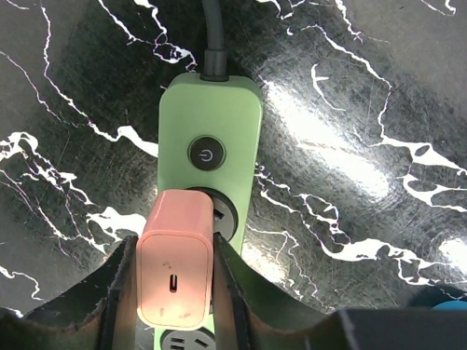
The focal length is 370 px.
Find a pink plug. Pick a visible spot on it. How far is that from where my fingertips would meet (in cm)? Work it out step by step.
Where the fingertips would meet: pixel (175, 246), depth ≈ 14.9 cm
Pink plug: pixel (174, 246), depth ≈ 13.1 cm
Forward = object depth − fingertip depth = 13.1 − 14.9 = -1.8 cm
Right of the fingertips ≈ 0.0 cm
Down from the fingertips ≈ -0.2 cm
Distance = √(forward² + right² + down²) = √((-1.8)² + 0.0² + (-0.2)²) = 1.8 cm
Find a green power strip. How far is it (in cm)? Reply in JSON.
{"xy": [210, 120], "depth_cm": 16.1}
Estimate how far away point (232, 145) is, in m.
0.165
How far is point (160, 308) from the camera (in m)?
0.140
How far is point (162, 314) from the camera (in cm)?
14.0
